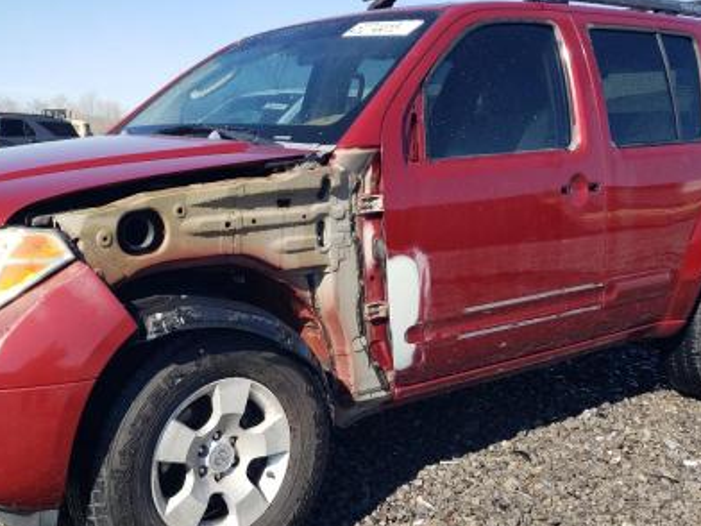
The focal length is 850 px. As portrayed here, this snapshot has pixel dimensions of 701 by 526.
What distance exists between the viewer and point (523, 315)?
3470 mm

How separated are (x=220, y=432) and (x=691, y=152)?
9.03 feet

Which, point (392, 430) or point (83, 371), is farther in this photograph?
point (392, 430)

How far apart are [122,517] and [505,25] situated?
2.42 meters

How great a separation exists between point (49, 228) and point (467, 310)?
160 cm

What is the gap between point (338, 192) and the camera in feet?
9.33

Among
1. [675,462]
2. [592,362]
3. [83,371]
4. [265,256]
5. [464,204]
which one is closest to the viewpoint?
[83,371]

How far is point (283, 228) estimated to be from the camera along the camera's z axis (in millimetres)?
2725

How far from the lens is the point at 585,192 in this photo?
3.63 metres

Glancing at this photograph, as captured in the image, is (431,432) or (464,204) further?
(431,432)

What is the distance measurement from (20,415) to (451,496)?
5.87 ft

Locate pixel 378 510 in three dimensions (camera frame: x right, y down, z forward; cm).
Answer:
(10, 94, 322)

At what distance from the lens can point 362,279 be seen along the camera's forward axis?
2.93 meters

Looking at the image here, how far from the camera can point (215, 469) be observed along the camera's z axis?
2622mm

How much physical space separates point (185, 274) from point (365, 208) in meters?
0.65

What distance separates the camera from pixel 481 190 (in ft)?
10.6

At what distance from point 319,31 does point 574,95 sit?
1.12 m

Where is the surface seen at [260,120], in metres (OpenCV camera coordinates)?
(-0.36, -0.56, 3.40)

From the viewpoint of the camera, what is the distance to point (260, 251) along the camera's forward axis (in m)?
2.68

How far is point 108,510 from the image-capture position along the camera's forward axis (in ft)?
7.80

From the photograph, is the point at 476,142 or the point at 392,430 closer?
the point at 476,142

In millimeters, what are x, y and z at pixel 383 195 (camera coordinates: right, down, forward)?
(111, -227, 2934)

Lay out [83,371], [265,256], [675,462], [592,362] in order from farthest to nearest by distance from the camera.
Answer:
[592,362], [675,462], [265,256], [83,371]
